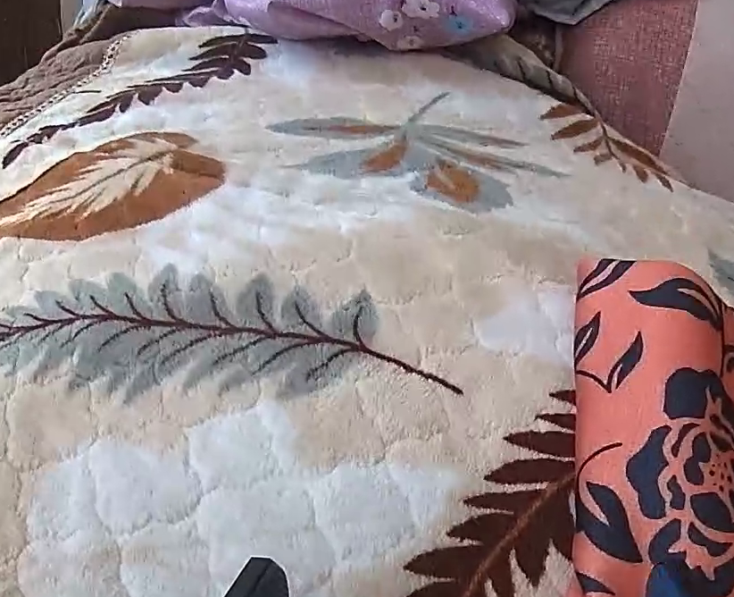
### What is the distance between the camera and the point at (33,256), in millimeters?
approx. 235mm

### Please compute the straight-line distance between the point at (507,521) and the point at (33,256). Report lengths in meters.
approx. 0.243m

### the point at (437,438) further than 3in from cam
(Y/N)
Y

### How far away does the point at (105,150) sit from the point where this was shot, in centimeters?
approx. 31.4cm

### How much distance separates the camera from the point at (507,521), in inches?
approx. 5.8in

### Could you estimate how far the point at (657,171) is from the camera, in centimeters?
approx. 37.5cm

